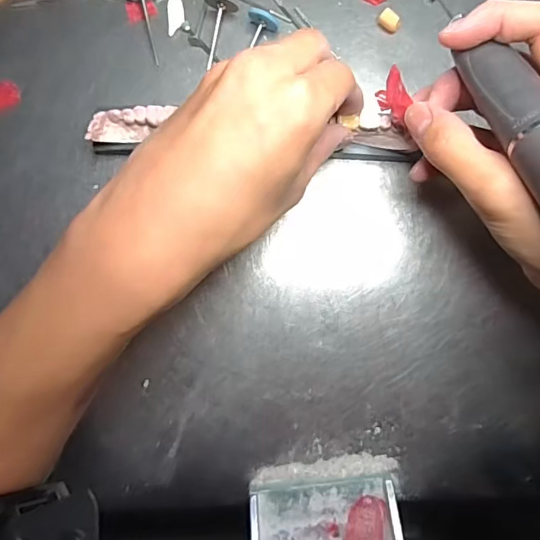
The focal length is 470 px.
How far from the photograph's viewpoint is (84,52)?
0.27m

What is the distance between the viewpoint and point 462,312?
0.26 meters

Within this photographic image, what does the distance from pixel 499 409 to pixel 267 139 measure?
0.20 m

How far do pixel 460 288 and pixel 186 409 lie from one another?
0.17 meters

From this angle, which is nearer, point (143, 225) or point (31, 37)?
point (143, 225)

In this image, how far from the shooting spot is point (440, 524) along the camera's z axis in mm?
372

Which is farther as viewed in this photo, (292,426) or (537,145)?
(292,426)

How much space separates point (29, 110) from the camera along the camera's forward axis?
27.4 centimetres

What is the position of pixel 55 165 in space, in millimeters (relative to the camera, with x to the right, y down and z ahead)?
(-122, -61, 274)

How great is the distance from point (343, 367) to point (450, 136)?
0.14 m

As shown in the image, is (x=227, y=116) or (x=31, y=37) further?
(x=31, y=37)

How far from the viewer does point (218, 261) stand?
18.3 cm

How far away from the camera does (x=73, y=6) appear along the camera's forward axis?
276 millimetres

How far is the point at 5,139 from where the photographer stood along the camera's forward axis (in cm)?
27.4

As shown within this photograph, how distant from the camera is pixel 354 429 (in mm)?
264

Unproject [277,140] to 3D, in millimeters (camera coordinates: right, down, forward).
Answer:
(3, -48, 167)

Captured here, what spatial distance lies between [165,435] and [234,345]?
58 millimetres

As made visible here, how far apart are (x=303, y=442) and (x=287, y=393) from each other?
2.7 cm

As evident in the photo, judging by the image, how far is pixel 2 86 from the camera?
0.27 meters

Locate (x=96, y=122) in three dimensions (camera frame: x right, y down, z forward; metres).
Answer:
(-0.090, -0.078, 0.244)

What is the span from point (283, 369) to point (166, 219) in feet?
0.42
